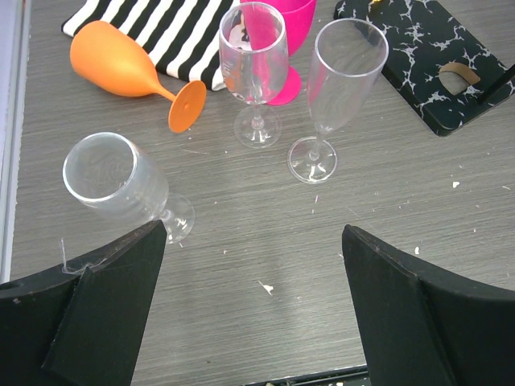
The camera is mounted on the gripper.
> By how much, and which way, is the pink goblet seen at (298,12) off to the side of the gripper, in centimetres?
Right: 4.0 cm
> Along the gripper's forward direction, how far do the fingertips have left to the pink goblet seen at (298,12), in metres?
~0.242 m
